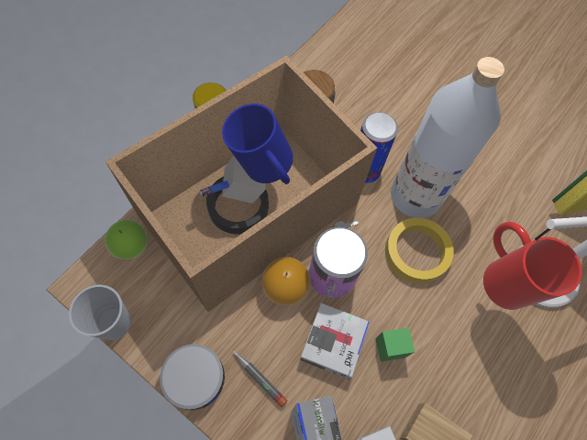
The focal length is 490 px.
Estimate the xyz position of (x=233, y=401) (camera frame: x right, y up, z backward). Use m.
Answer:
(-0.084, -0.253, -0.686)

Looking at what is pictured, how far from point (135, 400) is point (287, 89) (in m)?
1.104

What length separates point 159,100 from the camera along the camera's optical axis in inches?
74.45

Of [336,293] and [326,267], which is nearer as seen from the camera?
[326,267]

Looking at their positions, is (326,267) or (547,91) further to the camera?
(547,91)

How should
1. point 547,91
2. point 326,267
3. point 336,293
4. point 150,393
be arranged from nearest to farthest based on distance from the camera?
1. point 326,267
2. point 336,293
3. point 547,91
4. point 150,393

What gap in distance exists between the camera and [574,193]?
736 millimetres

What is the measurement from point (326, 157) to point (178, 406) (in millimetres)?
429

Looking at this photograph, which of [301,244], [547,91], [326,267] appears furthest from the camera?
[547,91]

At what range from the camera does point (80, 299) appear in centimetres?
66.0

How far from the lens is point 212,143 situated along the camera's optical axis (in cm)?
75.7

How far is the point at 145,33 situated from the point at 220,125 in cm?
152.2

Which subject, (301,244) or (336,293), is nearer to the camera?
(336,293)

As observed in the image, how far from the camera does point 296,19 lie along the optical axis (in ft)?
6.846

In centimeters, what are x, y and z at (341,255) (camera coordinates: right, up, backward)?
(6.5, -4.8, -66.3)

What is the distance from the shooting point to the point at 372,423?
2.233ft

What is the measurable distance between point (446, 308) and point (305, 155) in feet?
1.117

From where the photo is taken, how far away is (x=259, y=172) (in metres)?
0.689

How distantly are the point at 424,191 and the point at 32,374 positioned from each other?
1323 millimetres

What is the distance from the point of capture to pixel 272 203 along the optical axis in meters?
0.810

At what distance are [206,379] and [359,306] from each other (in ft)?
0.814

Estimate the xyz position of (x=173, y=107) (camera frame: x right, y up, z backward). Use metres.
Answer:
(-0.458, 0.430, -1.880)

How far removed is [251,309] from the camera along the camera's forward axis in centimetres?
73.9
